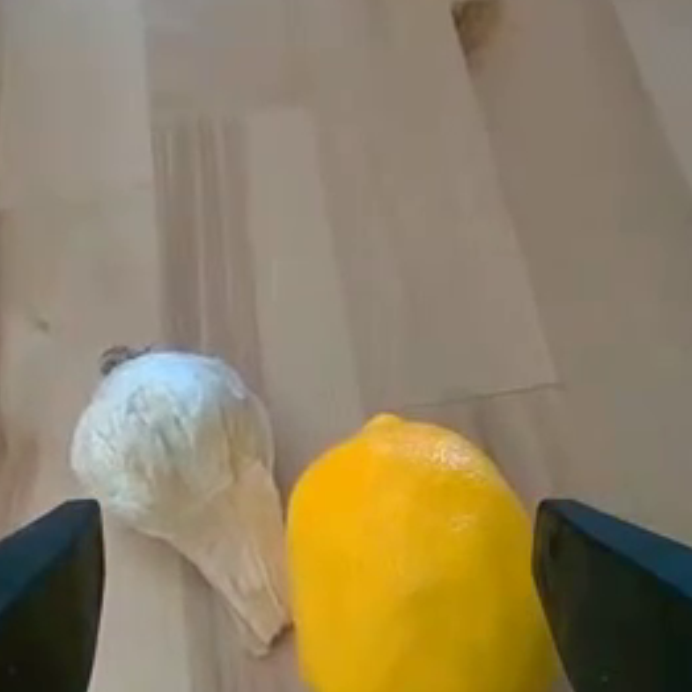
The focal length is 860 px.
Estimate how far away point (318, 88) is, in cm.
25.0
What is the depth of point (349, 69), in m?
0.252
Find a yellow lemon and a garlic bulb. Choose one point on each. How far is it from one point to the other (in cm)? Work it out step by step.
Yellow lemon: at (421, 622), depth ≈ 13.8 cm
Garlic bulb: at (173, 447), depth ≈ 16.6 cm
Gap across the image ≈ 5.0 cm
Depth gap = 16.6 - 13.8 = 2.8 cm
Total distance = √(gap across the image² + depth gap²) = √(5.0² + 2.8²) = 5.7 cm
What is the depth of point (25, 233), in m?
0.239
